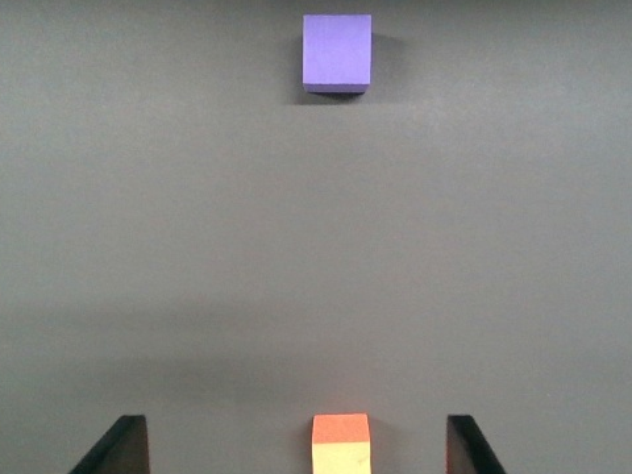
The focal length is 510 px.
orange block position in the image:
column 341, row 453
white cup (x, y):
Can't see any white cup
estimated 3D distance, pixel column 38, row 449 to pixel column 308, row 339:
34.8 cm
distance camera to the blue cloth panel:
Not found
